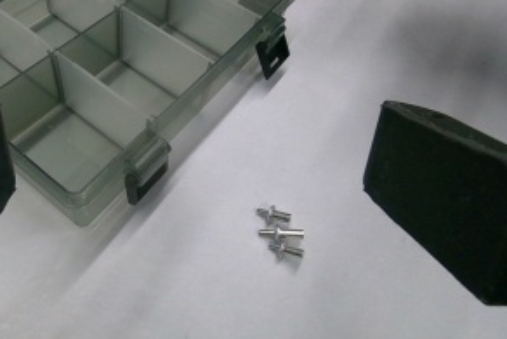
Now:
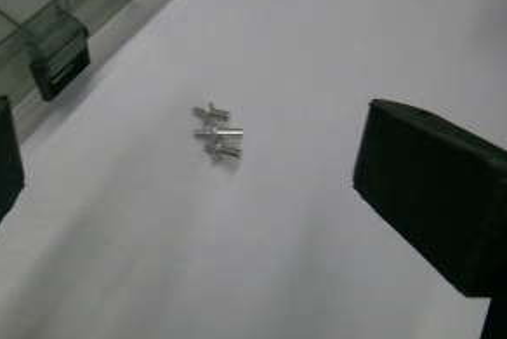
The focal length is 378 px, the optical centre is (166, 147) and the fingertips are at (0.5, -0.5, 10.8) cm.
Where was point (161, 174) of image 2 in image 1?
[231, 271]
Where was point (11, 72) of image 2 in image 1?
[112, 186]
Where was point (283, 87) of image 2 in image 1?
[336, 189]
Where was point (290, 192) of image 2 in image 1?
[351, 290]
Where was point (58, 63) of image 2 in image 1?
[147, 175]
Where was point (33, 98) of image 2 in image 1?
[119, 199]
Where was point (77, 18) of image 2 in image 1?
[163, 137]
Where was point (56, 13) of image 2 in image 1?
[146, 134]
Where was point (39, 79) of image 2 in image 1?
[130, 188]
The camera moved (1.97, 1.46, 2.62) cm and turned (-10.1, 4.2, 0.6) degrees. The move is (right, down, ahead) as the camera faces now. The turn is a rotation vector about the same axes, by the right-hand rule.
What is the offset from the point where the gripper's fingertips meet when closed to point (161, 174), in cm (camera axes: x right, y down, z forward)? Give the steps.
Same point in image 1: (231, 271)
Lens distortion: small
Without the rotation = (231, 271) rotated by (10.1, -4.2, -0.6) degrees = (202, 199)
Disparity in x = 202 − 161 = 41 px
Pixels from centre = 202 − 166 = 36 px
Depth = (focal length × move right − pixels from centre × move ahead) / disparity = (378 × 1.97 − 36 × 2.62) / 41 = (744.66 − 94.32) / 41 = 650.34 / 41 = 15.9 cm
Right of the camera = (x − centre x) × depth / focal length = (161 − 166) × 15.9 / 378 = -0.2 cm
Down from the camera = (y − centre y) × depth / focal length = (174 − 147) × 15.9 / 378 = 1.1 cm
From the fingertips = (right, down, depth) − fingertips = (-0.2, 1.1, 15.9) − (0.5, -0.5, 10.8) = (-0.7, 1.6, 5.1) cm
Between the fingers? no
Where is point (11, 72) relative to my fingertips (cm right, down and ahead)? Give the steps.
Same point in image 1: (112, 186)
Lens distortion: small
Without the rotation = (112, 186) rotated by (10.1, -4.2, -0.6) degrees = (84, 120)
Disparity in x = 84 − 11 = 73 px
Pixels from centre = 84 − 166 = -82 px
Depth = (focal length × move right − pixels from centre × move ahead) / disparity = (378 × 1.97 − (-82) × 2.62) / 73 = (744.66 − (-214.84)) / 73 = 959.5 / 73 = 13.1 cm
Right of the camera = (x − centre x) × depth / focal length = (11 − 166) × 13.1 / 378 = -5.4 cm
Down from the camera = (y − centre y) × depth / focal length = (72 − 147) × 13.1 / 378 = -2.6 cm
From the fingertips = (right, down, depth) − fingertips = (-5.4, -2.6, 13.1) − (0.5, -0.5, 10.8) = (-5.9, -2.1, 2.3) cm
Between the fingers? no
